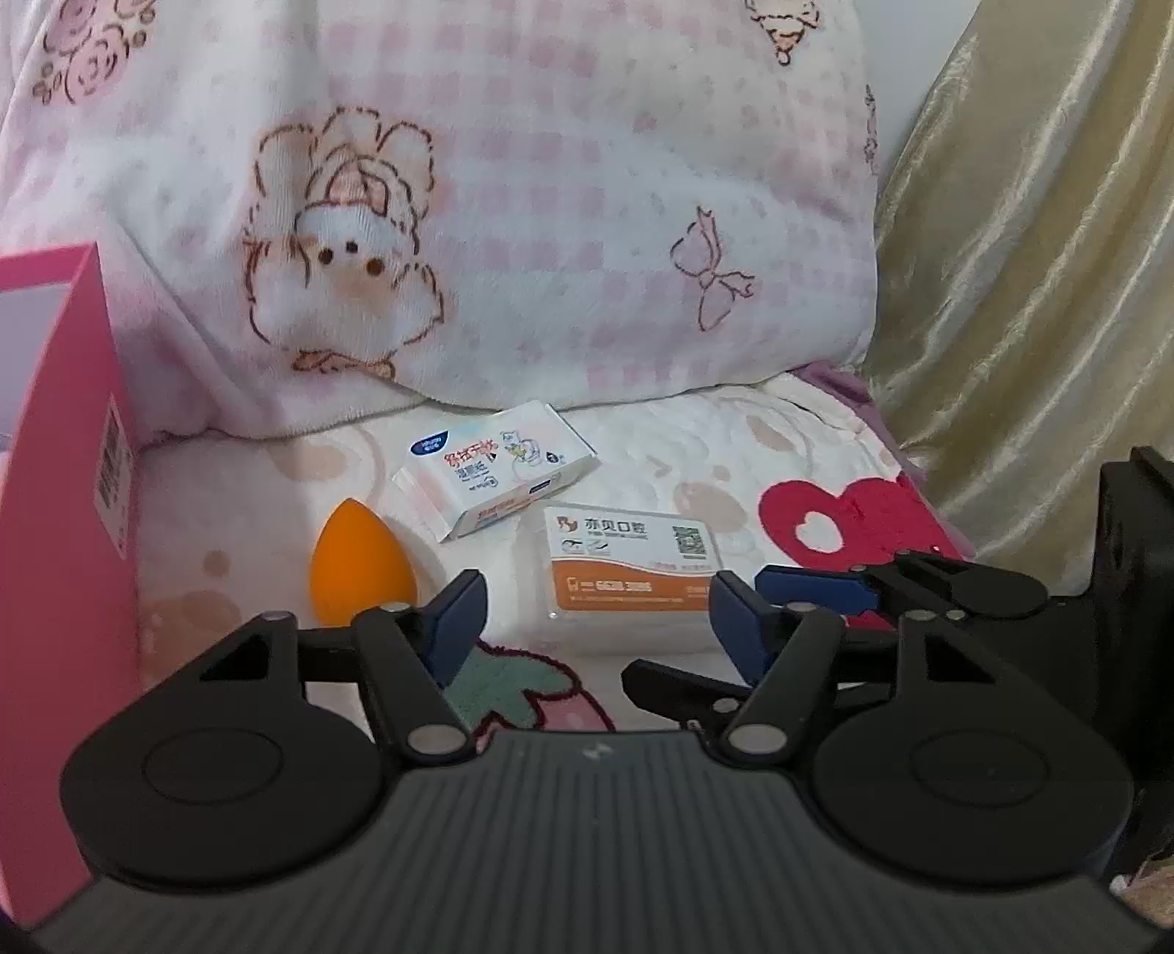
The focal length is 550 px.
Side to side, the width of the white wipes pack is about 4.8 cm.
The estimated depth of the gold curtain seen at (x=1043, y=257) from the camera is 51.7 cm.
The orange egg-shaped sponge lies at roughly 17.2 cm from the camera.
